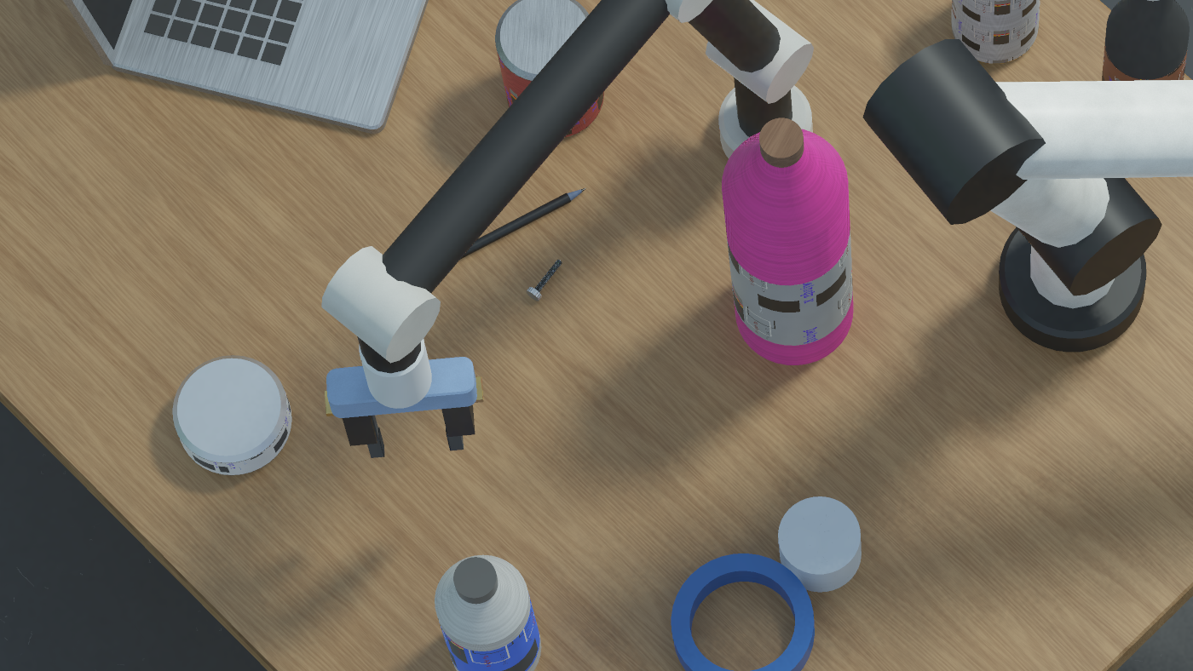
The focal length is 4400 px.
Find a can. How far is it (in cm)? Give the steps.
Location: (232, 415)
Opposite edges: (208, 360), (255, 469)
Size in pixels = √((255 - 208)² + (469 - 360)²) = 119 px
Actual size ≈ 8.9 cm
Depth = focal length × actual size / size in pixels = 4400 × 8.9 / 119 = 329.1 cm
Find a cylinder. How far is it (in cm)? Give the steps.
Location: (820, 543)
Opposite edges: (819, 496), (819, 591)
Size in pixels = 591 - 496 = 95 px
Actual size ≈ 6.8 cm
Depth = focal length × actual size / size in pixels = 4400 × 6.8 / 95 = 314.9 cm
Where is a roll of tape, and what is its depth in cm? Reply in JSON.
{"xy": [735, 573], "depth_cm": 317.9}
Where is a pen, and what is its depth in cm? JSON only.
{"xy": [522, 220], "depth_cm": 330.7}
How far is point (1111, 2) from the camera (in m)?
4.016
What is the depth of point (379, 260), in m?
2.891
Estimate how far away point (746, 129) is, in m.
3.281
